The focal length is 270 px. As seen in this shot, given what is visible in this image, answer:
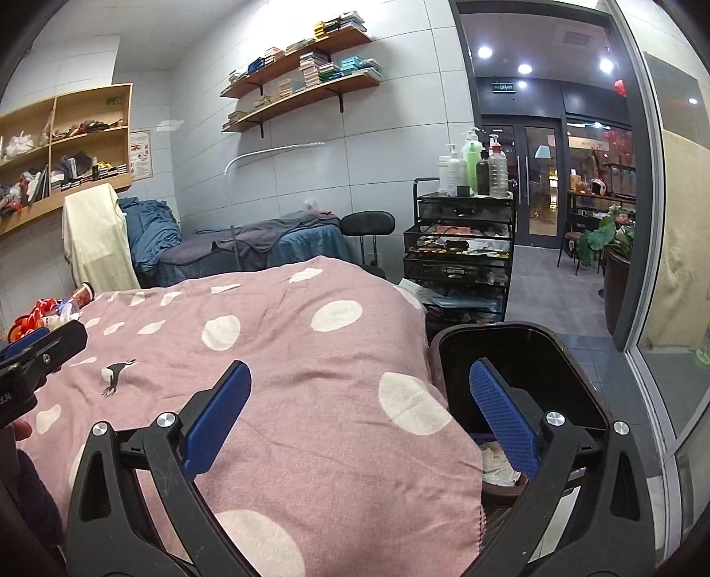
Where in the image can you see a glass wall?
[666, 266]

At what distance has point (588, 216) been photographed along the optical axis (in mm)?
2590

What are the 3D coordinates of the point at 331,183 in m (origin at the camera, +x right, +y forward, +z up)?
(-0.177, 1.577, 0.632)

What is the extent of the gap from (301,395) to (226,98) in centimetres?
250.7

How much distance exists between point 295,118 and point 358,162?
0.58m

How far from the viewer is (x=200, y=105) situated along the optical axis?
1.88 meters

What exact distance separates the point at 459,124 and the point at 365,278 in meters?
1.12

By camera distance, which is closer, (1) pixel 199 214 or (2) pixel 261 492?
(2) pixel 261 492

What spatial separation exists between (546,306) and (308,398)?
2.36m

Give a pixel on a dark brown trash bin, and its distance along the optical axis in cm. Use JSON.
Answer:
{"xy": [523, 377], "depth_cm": 40.1}

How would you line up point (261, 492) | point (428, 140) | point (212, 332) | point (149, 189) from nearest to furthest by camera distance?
point (261, 492) < point (212, 332) < point (428, 140) < point (149, 189)

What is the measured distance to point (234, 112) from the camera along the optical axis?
4.897 feet

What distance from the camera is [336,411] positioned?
0.645 feet

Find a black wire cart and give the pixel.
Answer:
(462,257)

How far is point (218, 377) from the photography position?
0.32m

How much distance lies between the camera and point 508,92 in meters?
2.97

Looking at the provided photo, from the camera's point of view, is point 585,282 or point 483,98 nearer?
point 585,282

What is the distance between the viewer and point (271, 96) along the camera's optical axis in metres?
1.50

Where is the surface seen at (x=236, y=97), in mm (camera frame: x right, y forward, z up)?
(-991, 1629, 1509)

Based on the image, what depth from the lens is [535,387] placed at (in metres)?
0.37
